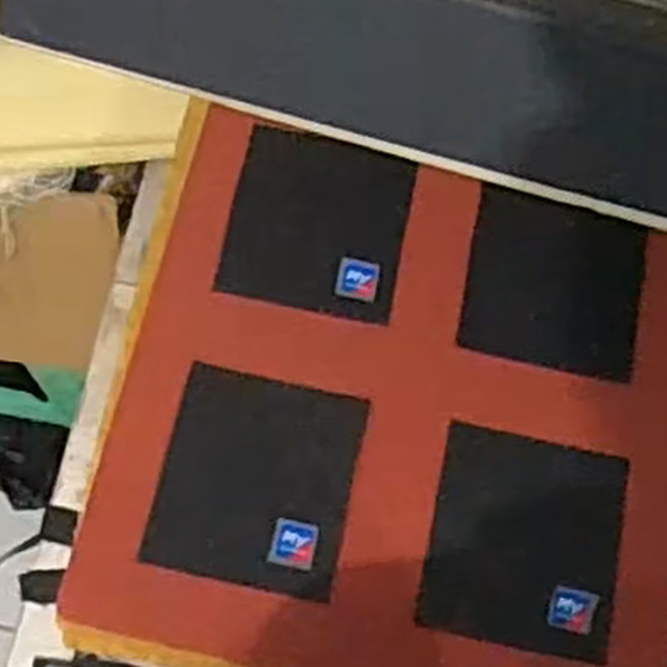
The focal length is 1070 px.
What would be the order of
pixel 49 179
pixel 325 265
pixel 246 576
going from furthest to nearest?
pixel 49 179 → pixel 325 265 → pixel 246 576

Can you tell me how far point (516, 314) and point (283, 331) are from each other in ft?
0.384

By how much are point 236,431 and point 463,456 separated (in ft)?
0.362

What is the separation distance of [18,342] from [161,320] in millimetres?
274

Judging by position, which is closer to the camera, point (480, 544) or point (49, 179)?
point (480, 544)

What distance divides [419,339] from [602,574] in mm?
141

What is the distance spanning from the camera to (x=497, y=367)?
1.743ft

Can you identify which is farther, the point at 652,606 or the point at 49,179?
the point at 49,179

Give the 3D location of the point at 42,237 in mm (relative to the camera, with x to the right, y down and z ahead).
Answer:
(-194, -64, 717)

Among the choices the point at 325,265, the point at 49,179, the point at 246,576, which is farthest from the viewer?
the point at 49,179

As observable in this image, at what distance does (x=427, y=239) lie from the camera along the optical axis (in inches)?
21.27

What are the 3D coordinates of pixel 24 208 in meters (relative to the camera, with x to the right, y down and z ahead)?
(-0.199, -0.080, 0.693)

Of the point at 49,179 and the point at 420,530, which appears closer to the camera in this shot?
the point at 420,530

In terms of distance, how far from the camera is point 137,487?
19.79 inches

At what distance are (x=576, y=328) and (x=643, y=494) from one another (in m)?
0.087

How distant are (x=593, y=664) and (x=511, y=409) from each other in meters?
0.124

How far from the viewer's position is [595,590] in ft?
1.614

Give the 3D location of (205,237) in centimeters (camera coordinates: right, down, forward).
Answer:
(-6.5, -4.8, 54.3)

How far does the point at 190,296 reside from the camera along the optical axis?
534 millimetres

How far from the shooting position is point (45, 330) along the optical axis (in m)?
0.763

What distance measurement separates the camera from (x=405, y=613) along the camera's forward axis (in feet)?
1.594

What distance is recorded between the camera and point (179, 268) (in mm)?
539

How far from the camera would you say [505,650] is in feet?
1.577
